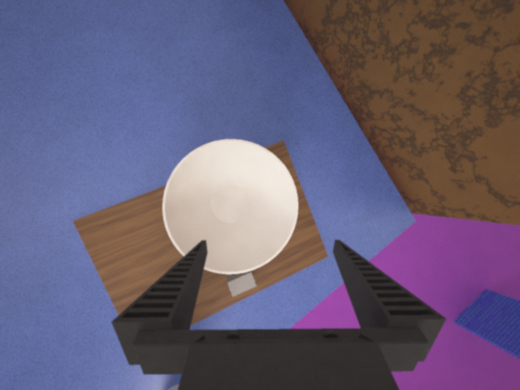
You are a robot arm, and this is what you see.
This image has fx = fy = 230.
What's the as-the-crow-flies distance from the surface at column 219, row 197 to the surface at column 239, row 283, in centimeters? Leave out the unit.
19.3
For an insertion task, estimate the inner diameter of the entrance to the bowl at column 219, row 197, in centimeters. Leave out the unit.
24.2
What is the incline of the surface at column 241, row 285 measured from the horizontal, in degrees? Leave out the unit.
0
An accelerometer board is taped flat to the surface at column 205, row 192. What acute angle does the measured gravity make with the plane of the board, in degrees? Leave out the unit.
43
